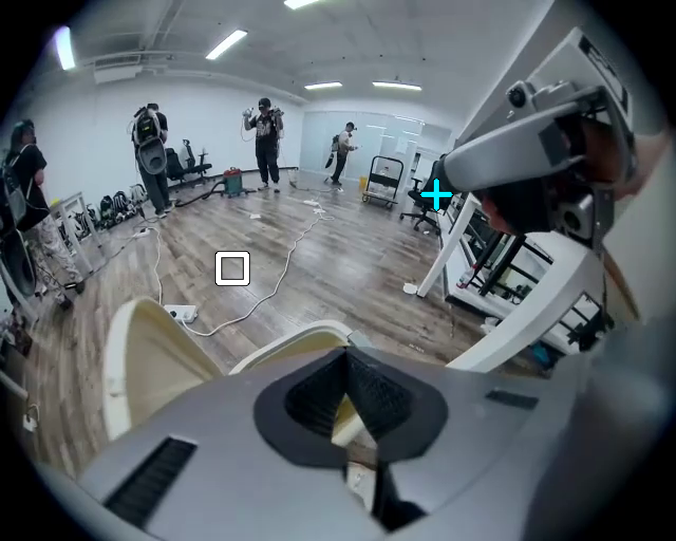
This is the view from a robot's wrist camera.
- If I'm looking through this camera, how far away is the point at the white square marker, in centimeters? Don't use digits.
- Ninety-seven centimetres
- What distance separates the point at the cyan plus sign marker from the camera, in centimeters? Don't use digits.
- Two hundred seven centimetres
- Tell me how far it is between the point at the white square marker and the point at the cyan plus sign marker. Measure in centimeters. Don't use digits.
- Two hundred sixty-nine centimetres
